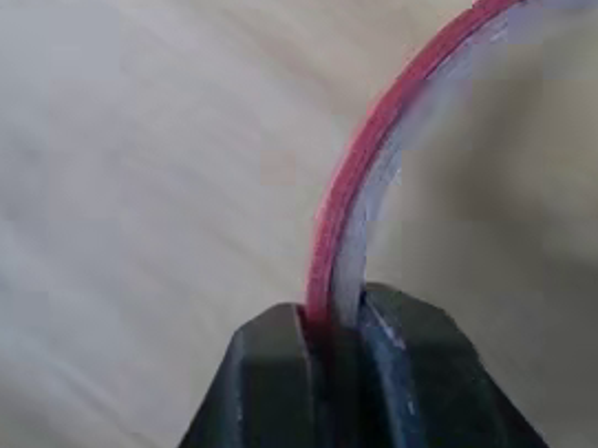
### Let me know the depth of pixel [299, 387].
Looks like 7.4 cm.

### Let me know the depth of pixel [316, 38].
Looks like 12.2 cm.

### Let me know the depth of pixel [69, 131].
Looks like 12.3 cm.

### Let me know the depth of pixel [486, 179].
Looks like 12.0 cm.

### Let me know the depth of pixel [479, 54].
Looks like 10.8 cm.

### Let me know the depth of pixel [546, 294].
Looks like 11.9 cm.

